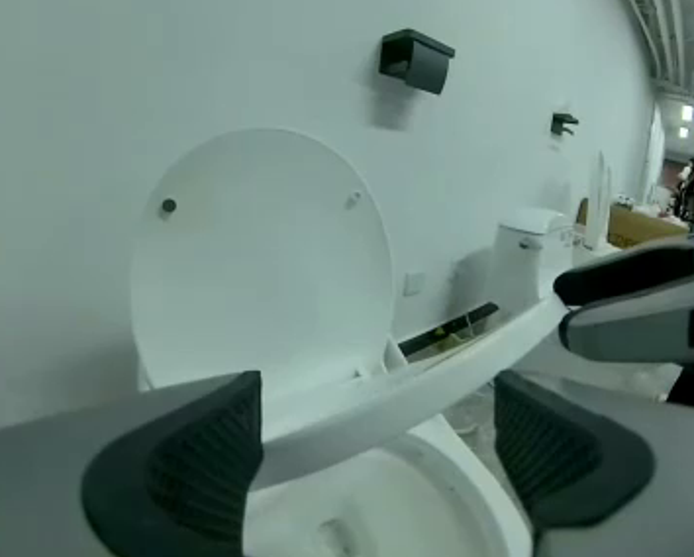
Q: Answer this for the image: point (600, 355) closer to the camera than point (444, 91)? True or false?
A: true
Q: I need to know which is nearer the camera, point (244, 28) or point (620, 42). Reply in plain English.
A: Point (244, 28) is in front.
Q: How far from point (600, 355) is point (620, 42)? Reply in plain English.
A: I get 3152 mm.
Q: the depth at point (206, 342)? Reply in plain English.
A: That's 365 mm.
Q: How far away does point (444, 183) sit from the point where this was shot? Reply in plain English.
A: 921 mm from the camera.
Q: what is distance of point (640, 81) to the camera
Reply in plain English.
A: Close to 1938 mm.
